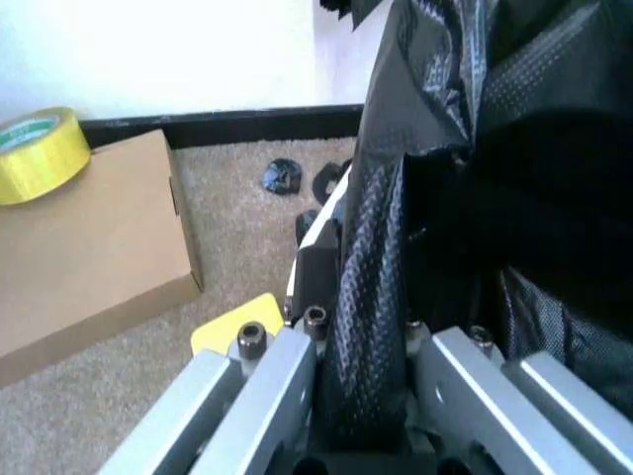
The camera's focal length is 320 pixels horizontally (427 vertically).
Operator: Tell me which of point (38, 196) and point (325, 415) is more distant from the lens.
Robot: Point (38, 196).
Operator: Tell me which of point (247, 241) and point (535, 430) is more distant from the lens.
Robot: Point (247, 241).
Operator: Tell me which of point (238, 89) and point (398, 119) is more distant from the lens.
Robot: Point (238, 89).
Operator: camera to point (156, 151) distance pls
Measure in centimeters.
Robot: 45.4 cm.
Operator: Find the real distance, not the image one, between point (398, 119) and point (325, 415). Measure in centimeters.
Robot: 6.7 cm.
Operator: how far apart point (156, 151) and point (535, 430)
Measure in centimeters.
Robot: 49.2 cm.
